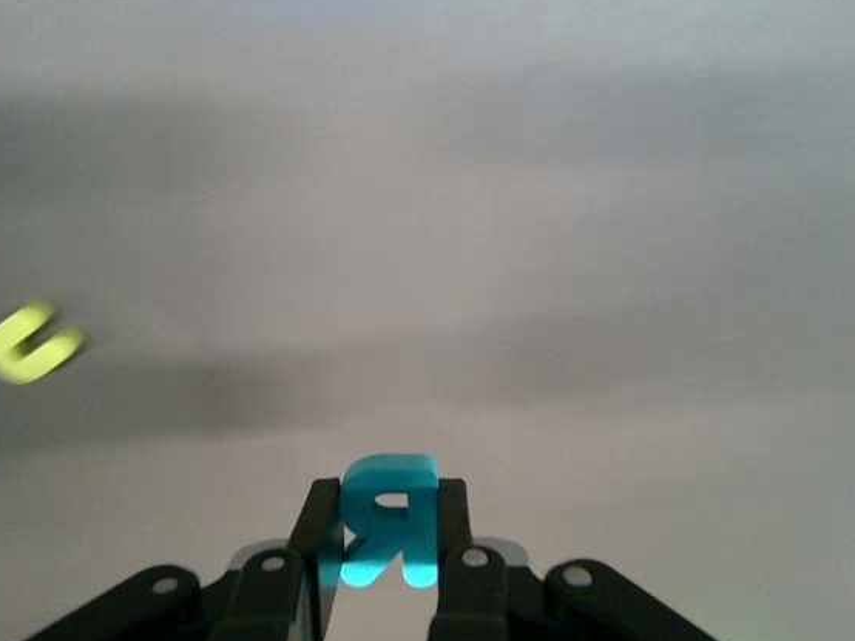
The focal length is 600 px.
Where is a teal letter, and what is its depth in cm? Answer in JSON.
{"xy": [388, 530], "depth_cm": 14.5}
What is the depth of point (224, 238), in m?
0.218
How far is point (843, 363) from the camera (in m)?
0.288
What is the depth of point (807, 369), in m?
0.286
